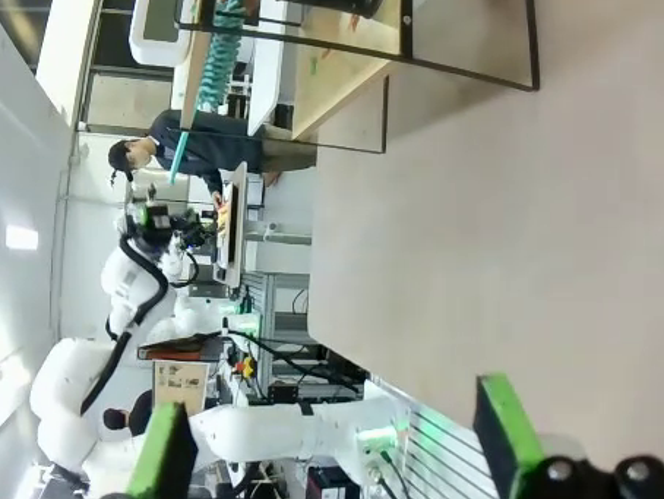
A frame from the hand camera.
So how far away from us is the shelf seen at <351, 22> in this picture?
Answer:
56 centimetres.
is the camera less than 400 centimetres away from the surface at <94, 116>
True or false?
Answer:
False.
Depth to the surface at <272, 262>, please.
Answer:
314 centimetres.
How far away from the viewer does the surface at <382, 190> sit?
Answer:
87 centimetres.
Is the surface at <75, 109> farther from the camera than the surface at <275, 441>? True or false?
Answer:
True.
